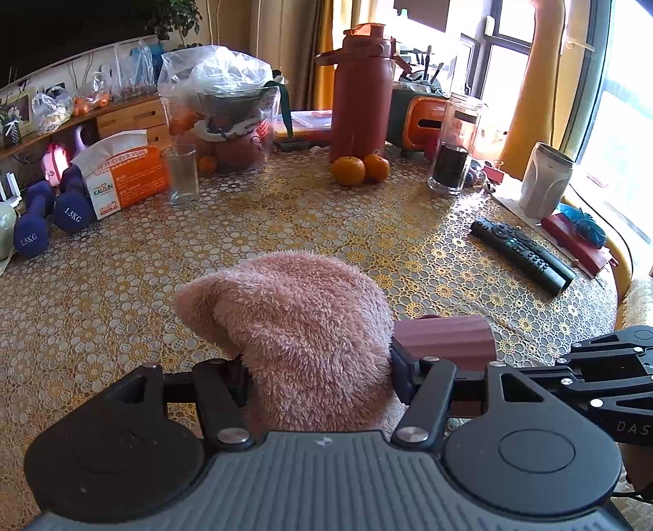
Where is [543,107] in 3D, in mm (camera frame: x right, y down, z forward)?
(710, -531, 685)

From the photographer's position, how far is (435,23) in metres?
1.584

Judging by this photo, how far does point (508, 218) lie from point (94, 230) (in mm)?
666

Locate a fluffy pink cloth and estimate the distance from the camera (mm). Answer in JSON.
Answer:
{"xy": [302, 326], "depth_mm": 105}

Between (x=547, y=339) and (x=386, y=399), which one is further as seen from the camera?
(x=547, y=339)

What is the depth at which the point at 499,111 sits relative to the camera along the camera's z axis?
224.1cm

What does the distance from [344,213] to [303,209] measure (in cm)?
5.6

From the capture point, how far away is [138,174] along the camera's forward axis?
1.223 ft

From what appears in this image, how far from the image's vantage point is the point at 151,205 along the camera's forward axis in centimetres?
40.0

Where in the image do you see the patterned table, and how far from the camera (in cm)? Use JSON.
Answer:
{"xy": [285, 220], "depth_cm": 38.8}

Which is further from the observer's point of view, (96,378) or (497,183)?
(497,183)

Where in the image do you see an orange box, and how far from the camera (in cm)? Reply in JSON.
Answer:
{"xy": [122, 175], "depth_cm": 35.4}

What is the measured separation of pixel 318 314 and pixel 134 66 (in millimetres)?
1787

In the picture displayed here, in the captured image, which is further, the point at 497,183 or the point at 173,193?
the point at 497,183

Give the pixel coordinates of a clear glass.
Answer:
(181, 175)

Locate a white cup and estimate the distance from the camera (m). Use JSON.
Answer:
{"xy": [545, 180], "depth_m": 0.411}

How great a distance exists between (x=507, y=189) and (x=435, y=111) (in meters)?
0.225

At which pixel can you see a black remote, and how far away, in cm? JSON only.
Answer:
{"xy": [523, 255], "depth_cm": 35.1}

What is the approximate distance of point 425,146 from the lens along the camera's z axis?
59.5cm

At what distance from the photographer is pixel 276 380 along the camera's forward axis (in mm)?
96

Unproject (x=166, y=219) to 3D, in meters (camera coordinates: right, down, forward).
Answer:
(-0.213, -0.072, 0.374)

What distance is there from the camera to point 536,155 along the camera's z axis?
42.9 cm

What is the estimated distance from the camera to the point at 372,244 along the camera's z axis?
36.5 cm
